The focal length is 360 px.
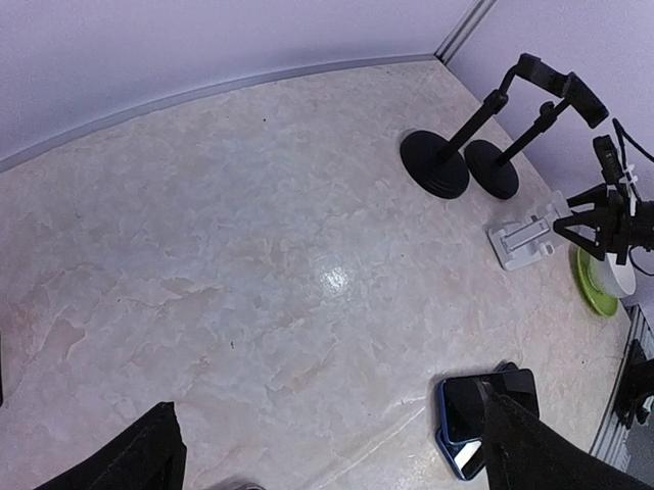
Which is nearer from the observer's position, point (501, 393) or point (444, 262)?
point (501, 393)

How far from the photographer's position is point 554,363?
1.369ft

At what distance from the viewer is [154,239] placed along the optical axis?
300mm

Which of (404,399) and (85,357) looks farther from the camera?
(404,399)

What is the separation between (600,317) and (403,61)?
60.3 centimetres

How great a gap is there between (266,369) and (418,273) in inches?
7.84

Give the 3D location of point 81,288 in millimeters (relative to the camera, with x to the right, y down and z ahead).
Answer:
(-208, 36, 254)

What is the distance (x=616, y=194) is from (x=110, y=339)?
54.3 cm

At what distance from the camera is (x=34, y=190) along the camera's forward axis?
268 mm

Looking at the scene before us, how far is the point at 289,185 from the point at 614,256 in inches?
21.90

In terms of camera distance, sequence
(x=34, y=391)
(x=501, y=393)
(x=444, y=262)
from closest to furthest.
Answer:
(x=34, y=391), (x=501, y=393), (x=444, y=262)

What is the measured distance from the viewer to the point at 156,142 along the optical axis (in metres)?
0.343

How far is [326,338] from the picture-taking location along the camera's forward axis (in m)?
0.320

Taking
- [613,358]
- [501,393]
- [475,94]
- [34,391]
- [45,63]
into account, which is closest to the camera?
[34,391]

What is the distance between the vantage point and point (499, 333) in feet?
1.315

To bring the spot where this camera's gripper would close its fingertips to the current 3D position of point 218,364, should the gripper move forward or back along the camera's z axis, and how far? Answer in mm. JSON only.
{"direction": "forward", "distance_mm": 180}

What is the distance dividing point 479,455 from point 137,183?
0.441 meters

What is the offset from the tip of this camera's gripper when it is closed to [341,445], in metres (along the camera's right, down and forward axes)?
(0.011, 0.122, 0.185)

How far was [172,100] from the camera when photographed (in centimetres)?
38.6

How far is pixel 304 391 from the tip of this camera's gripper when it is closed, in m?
0.211

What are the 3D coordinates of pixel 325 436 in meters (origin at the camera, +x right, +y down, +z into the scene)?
(-0.002, 0.163, 0.279)

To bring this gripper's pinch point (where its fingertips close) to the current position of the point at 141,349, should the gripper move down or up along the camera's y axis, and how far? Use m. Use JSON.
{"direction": "down", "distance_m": 0.033}

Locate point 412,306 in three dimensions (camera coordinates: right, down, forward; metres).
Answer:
(0.089, 0.064, 0.371)

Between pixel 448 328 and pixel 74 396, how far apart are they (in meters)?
0.368

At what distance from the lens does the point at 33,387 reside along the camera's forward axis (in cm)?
20.3

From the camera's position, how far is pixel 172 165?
1.109 ft

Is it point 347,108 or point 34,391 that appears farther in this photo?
point 347,108
